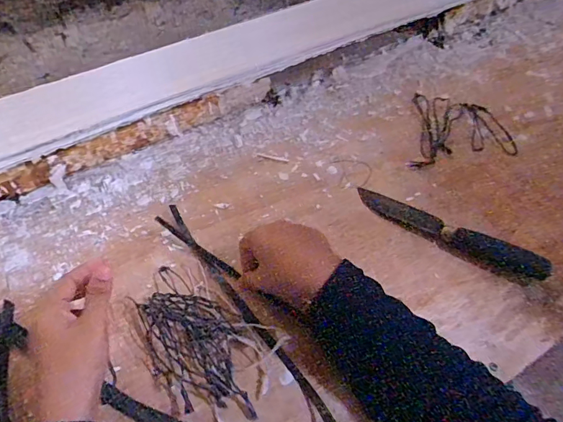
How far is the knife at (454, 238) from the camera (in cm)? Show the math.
Edge pixels: (360, 199), (552, 272)
Physical size parallel to the image plane ≈ 23.6 cm
Apparent size = √((552 - 360)² + (272 - 199)²) = 205 px
Focal length ≈ 430 px
Distance from the camera = focal length · physical size / apparent size = 430 · 23.6 / 205 = 49.5 cm
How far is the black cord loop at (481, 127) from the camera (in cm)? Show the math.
Edge pixels: (419, 148), (518, 148)
Physical size parallel to the image plane ≈ 14.0 cm
Apparent size = 518 - 419 = 99 px
Distance from the camera = focal length · physical size / apparent size = 430 · 14.0 / 99 = 60.8 cm
